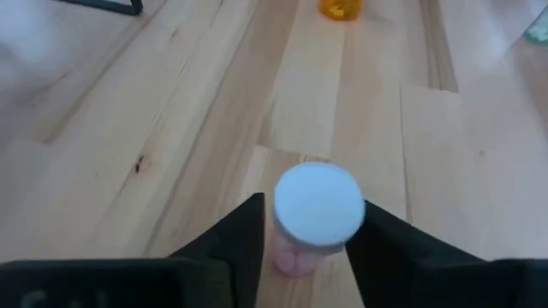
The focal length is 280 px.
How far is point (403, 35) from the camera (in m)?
0.232
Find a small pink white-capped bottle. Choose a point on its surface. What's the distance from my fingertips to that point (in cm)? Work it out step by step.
Where the fingertips would meet: at (302, 205), depth ≈ 11.0 cm
Small pink white-capped bottle: at (318, 201), depth ≈ 7.9 cm
Forward = object depth - fingertip depth = 7.9 - 11.0 = -3.1 cm
Right of the fingertips ≈ 0.2 cm
Down from the fingertips ≈ -0.6 cm
Total distance = √(forward² + right² + down²) = √((-3.1)² + 0.2² + (-0.6)²) = 3.2 cm
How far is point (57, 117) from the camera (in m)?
0.166
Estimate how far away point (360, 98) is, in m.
0.189
